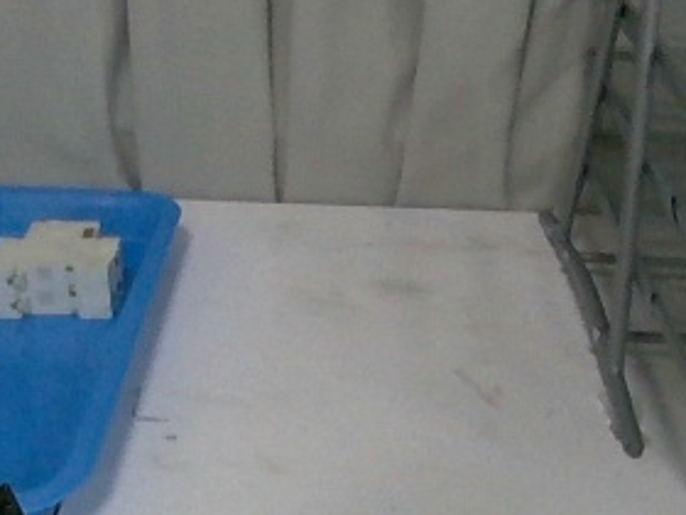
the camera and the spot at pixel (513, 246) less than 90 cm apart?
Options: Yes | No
Yes
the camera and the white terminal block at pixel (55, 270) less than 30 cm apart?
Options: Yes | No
No
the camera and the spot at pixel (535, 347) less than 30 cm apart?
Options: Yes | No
No
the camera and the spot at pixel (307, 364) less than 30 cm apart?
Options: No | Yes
No
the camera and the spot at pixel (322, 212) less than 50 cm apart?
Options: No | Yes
No
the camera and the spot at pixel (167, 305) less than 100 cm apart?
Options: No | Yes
Yes
